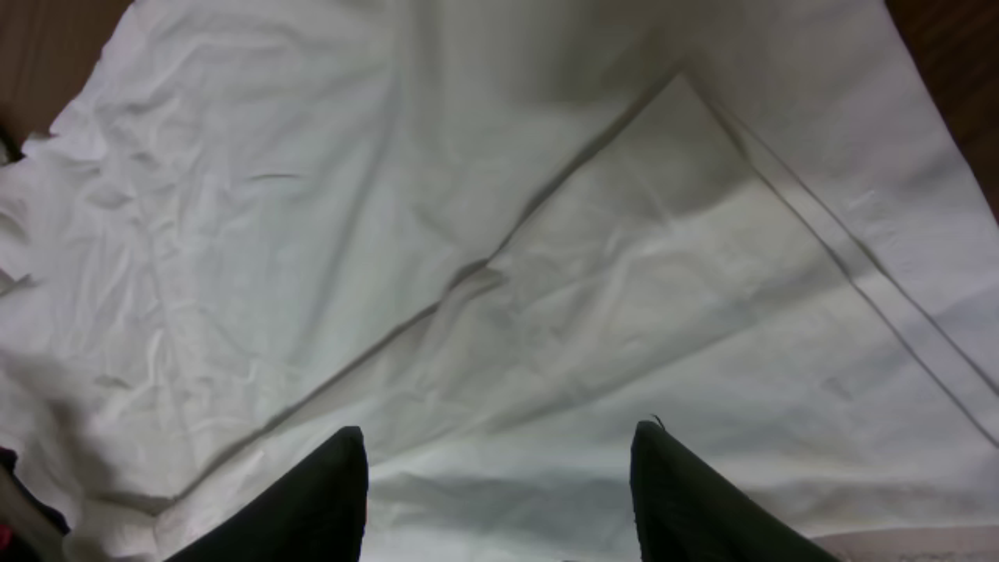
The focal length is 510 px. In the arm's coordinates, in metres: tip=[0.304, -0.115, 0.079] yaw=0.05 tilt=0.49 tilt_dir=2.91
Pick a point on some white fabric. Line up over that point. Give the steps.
White fabric: at (303, 155)
Going straight down, the gripper lands at: (620, 310)
Gap right in the picture ≈ -0.146 m
Gap up in the picture ≈ 0.047 m
Picture right, in the arm's axes = (cos(yaw), sin(yaw)) = (cos(0.05), sin(0.05)) = (0.999, 0.050)
Picture up, in the arm's axes = (-sin(yaw), cos(yaw)) = (-0.050, 0.999)
Move = gap right × picture right + gap up × picture up = -0.146 × (0.999, 0.050) + 0.047 × (-0.050, 0.999) = (-0.148, 0.040) m
New position = tip + move = (0.304, -0.115) + (-0.148, 0.040) = (0.156, -0.075) m
Length of the move = √((-0.148)² + 0.040²) = 0.153 m
Lined up to begin with (within 0.02 m)? 0.153 ≥ 0.02, so no
